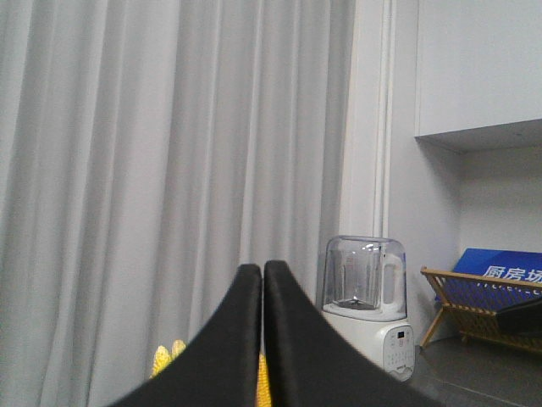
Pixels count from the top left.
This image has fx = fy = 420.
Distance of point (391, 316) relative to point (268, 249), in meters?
0.354m
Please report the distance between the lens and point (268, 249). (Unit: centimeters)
105.9cm
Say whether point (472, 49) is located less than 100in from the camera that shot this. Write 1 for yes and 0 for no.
1
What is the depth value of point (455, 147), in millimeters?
1630mm
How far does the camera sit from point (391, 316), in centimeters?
105.9cm
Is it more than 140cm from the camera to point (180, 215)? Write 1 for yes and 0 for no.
0
